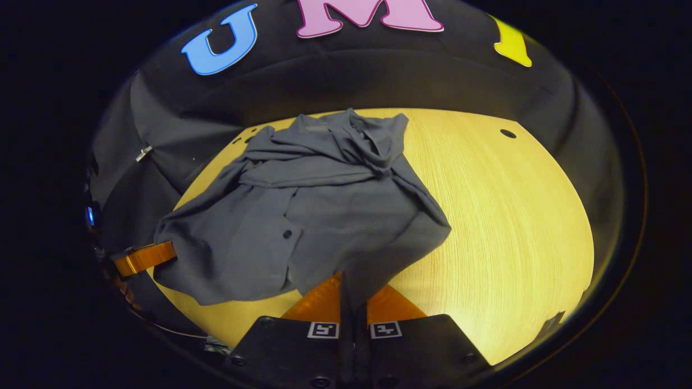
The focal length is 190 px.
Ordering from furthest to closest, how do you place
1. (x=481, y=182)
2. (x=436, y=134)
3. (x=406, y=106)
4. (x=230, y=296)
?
(x=406, y=106) → (x=436, y=134) → (x=481, y=182) → (x=230, y=296)

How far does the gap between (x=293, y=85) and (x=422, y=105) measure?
42.9cm

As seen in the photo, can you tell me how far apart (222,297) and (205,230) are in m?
0.16

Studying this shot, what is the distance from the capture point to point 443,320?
5.8cm

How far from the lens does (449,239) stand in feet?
0.68

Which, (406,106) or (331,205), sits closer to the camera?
(331,205)

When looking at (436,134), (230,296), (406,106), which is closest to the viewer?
(230,296)

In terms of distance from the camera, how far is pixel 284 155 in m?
0.39

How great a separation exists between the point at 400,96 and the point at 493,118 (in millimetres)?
364

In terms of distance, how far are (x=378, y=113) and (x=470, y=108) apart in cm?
33.2

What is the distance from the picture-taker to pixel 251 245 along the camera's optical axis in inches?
9.04

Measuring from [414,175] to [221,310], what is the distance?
0.41 m

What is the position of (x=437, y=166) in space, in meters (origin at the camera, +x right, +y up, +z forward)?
(0.176, 0.063, 0.314)

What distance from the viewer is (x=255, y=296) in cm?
18.7

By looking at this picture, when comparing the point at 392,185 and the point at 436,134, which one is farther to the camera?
the point at 436,134

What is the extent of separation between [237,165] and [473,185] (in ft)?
1.59

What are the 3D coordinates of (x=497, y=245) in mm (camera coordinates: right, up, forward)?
(210, -79, 176)

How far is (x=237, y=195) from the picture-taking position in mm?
328

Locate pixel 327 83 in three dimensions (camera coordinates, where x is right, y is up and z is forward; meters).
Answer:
(-0.061, 0.389, 0.457)

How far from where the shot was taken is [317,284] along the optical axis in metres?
0.18

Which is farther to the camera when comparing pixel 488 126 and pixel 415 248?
pixel 488 126

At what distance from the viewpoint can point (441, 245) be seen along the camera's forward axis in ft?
0.67

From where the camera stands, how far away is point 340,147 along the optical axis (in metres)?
0.34
